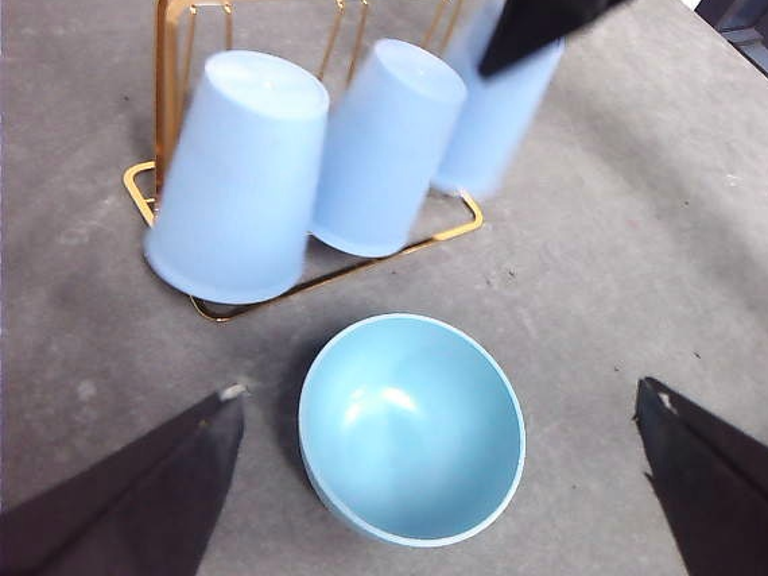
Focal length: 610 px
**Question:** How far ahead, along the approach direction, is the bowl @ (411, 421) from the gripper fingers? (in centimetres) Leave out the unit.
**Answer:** 19.5

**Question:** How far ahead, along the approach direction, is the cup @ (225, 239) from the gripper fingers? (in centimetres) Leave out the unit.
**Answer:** 17.6

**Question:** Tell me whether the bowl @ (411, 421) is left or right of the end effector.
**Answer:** left

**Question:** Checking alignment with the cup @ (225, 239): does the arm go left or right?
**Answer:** left

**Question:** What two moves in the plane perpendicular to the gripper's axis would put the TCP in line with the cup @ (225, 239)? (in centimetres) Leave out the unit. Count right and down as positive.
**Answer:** -10.6, 2.7

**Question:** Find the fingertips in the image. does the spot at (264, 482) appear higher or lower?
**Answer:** lower

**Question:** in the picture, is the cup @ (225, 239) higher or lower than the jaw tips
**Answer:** higher

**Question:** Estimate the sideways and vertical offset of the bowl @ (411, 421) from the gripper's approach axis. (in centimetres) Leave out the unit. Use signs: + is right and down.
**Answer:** -1.8, 14.6

